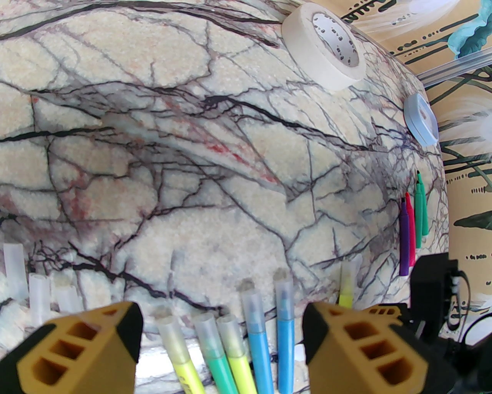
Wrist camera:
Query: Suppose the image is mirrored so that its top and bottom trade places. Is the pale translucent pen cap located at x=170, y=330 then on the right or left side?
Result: left
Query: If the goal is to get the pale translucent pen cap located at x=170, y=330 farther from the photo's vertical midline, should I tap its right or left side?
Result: right
